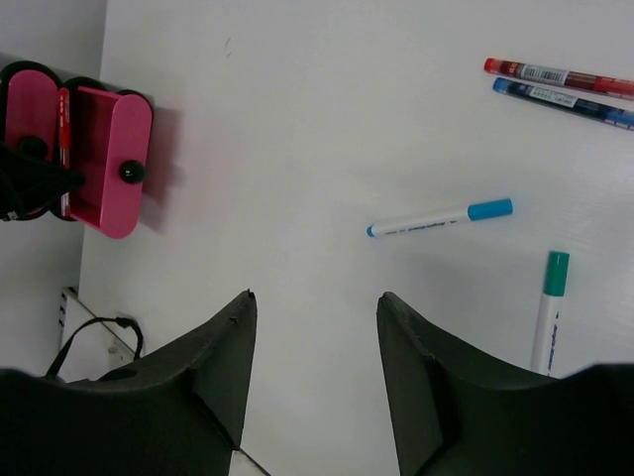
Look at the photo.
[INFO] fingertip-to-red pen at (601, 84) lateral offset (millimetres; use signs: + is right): 184
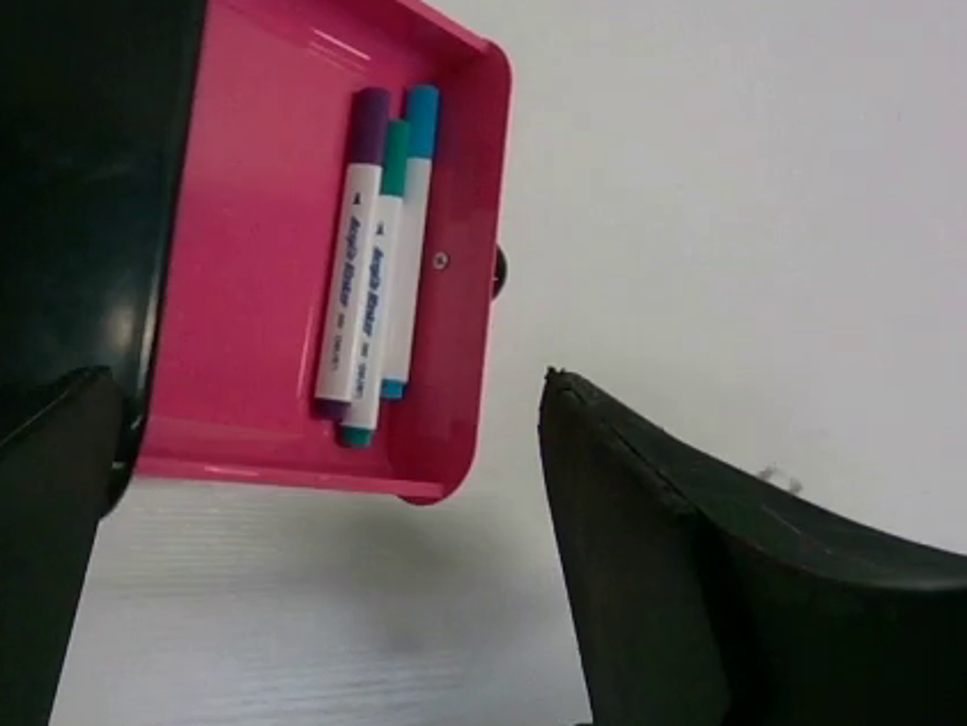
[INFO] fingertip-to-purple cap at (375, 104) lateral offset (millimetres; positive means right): 14
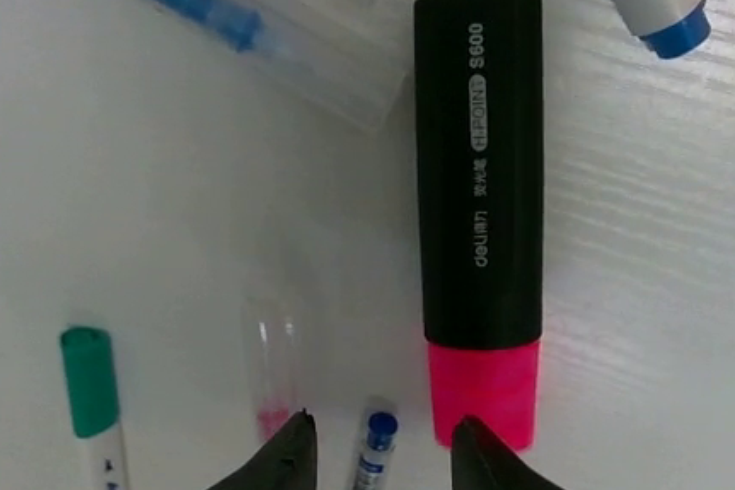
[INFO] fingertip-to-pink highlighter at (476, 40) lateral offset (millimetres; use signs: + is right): 18
